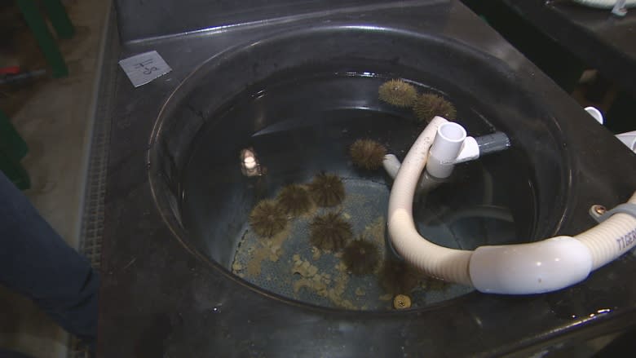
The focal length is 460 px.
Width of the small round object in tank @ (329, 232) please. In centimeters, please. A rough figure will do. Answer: approximately 6cm
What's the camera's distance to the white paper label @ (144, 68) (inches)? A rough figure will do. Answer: approximately 26in
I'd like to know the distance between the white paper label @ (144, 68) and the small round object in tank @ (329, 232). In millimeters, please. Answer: approximately 356mm
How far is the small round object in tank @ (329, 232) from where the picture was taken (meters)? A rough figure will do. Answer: approximately 0.70m
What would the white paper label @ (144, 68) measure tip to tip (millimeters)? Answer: approximately 65mm
